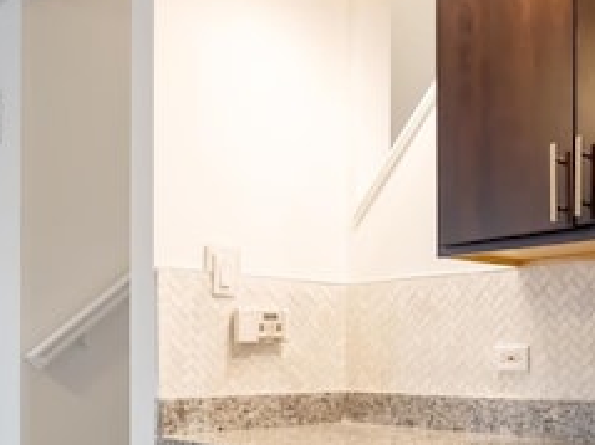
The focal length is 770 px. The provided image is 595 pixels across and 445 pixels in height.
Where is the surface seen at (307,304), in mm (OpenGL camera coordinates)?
(38, -252, -2388)

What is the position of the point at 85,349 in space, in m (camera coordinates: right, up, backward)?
(-0.76, -0.49, -3.13)

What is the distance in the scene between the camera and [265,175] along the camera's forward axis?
237 centimetres

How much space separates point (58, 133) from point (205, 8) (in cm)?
107

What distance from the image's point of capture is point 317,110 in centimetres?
251

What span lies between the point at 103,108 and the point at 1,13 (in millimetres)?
470

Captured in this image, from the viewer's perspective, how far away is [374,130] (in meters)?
2.57

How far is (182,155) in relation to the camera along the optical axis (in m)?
2.24

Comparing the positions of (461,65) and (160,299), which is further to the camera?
(160,299)

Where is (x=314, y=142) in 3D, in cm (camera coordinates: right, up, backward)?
(7, 24, -249)

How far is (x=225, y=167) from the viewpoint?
7.58 feet

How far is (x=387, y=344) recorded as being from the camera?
2.31m

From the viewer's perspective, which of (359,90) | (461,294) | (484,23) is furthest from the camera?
(359,90)

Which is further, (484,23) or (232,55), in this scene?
(232,55)

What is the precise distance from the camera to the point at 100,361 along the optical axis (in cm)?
316

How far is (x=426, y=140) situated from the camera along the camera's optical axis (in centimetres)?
226

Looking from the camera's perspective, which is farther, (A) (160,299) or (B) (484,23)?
(A) (160,299)

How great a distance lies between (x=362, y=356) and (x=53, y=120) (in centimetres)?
150

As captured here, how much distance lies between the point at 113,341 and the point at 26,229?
1.68ft

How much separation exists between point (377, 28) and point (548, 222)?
1286 millimetres

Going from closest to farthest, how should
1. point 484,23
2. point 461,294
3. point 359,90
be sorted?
point 484,23 → point 461,294 → point 359,90

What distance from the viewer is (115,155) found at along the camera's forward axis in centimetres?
330

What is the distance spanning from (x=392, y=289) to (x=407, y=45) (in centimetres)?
92
